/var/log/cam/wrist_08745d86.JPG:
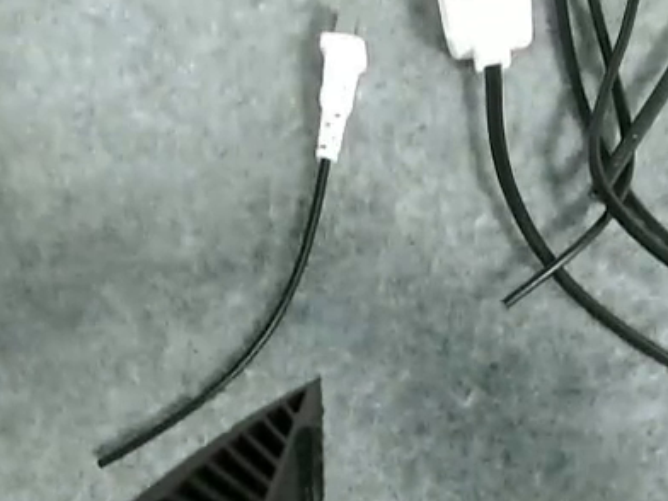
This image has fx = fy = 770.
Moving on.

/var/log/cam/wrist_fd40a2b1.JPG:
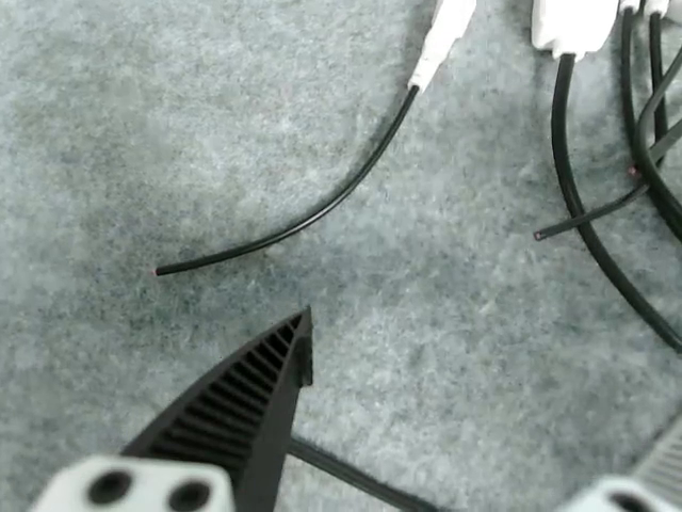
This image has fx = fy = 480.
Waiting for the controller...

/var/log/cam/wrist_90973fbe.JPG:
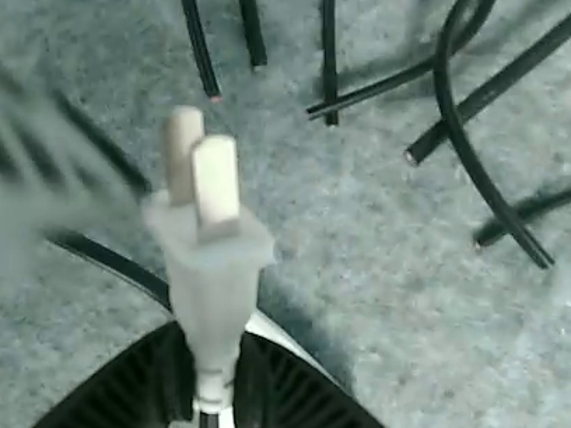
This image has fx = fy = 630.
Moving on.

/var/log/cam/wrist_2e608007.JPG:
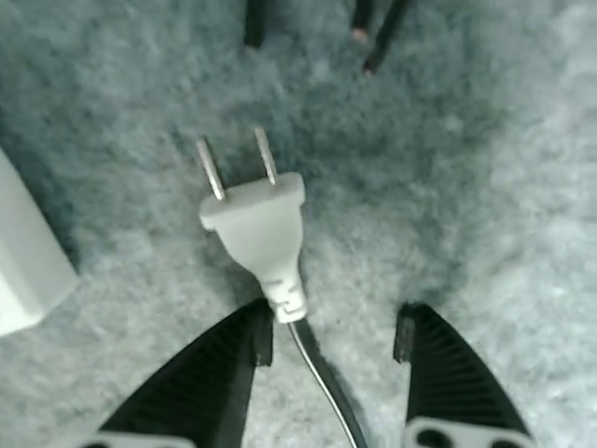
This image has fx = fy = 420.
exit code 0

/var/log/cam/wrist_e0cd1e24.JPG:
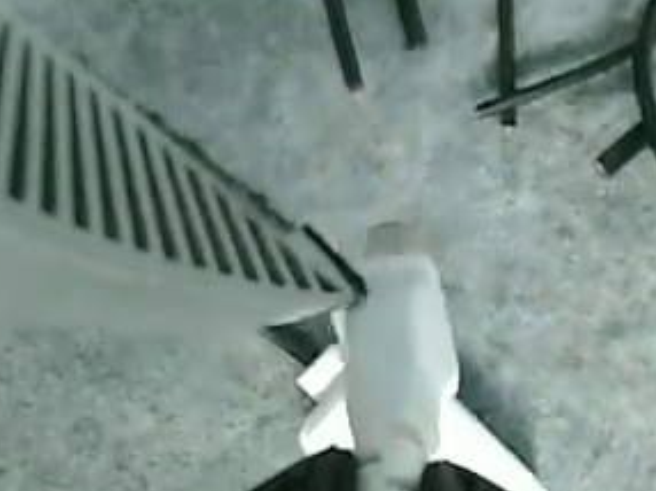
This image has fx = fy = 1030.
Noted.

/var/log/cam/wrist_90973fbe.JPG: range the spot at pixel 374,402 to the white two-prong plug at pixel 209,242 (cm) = 11.2
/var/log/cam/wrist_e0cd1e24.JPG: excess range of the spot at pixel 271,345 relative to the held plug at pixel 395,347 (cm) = 10.0
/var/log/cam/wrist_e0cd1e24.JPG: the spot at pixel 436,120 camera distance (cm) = 23.2
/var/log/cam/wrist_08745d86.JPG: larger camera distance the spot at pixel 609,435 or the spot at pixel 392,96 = spot at pixel 392,96
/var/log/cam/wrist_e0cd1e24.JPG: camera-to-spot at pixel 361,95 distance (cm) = 23.3
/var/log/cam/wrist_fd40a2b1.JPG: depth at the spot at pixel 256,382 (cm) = 10.8
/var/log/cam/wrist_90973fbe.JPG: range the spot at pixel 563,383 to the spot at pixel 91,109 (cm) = 15.2
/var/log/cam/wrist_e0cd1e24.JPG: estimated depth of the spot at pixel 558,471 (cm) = 22.8
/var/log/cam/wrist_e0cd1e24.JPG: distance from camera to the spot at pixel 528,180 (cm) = 23.0
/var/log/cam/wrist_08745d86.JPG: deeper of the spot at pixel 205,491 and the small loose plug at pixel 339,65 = small loose plug at pixel 339,65
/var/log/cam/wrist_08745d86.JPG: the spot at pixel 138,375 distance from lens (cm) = 25.3
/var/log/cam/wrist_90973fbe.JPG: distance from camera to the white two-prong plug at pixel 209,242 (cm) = 8.4
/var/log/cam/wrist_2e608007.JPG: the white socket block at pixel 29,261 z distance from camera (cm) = 9.3
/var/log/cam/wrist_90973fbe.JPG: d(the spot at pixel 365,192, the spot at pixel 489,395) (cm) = 6.7
